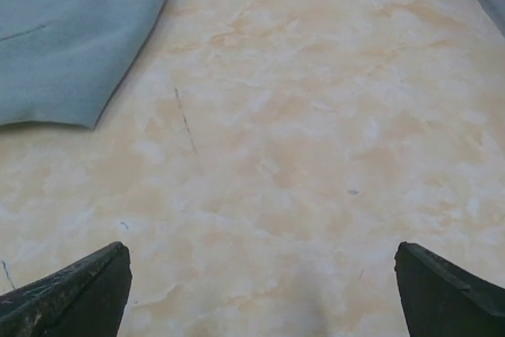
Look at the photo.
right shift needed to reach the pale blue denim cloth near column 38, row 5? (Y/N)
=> N
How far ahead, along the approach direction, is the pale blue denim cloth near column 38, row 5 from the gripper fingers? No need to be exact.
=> About 10 in
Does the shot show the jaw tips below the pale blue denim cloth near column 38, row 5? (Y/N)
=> Y
